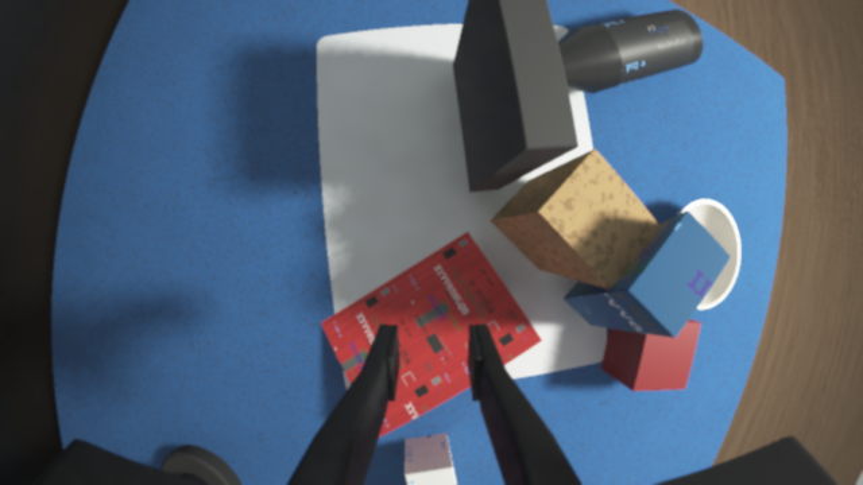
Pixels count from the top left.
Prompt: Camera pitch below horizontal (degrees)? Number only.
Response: 87

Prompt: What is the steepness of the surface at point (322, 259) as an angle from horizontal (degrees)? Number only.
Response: 1

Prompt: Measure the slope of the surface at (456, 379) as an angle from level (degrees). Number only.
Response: 25

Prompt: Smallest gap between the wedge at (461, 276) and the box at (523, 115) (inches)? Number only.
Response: 1.2

